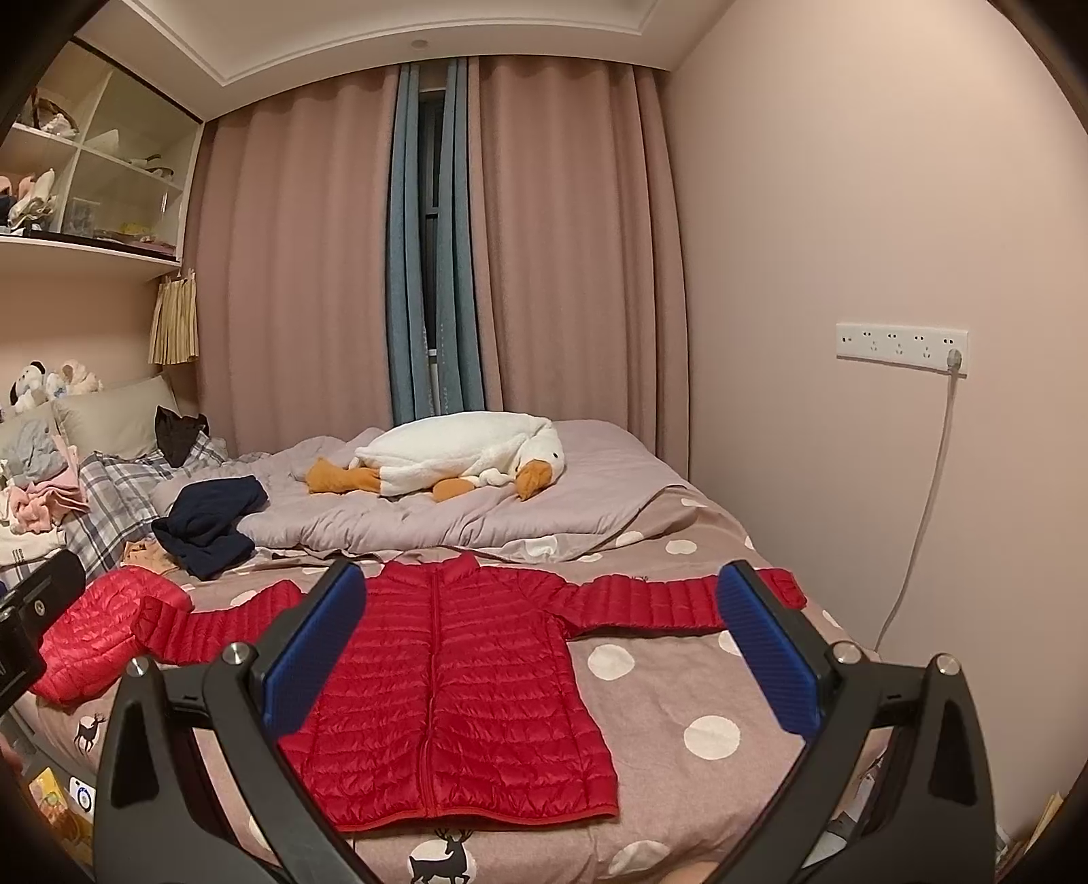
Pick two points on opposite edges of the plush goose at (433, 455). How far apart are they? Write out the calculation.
Physical size ≈ 57.2 cm
Edge pixels: (354, 456), (563, 455)
Size in pixels = √((563 − 354)² + (456 − 455)²) = 209 px
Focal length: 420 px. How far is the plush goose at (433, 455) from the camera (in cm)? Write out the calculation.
Distance from the camera = focal length × physical size / size in pixels = 420 × 57.2 / 209 = 114.9 cm
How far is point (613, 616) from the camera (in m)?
0.586
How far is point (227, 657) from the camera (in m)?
0.063
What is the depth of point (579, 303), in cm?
161.2
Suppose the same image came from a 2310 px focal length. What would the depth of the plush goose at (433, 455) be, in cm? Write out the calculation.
Distance from the camera = focal length × physical size / size in pixels = 2310 × 57.2 / 209 = 632.2 cm
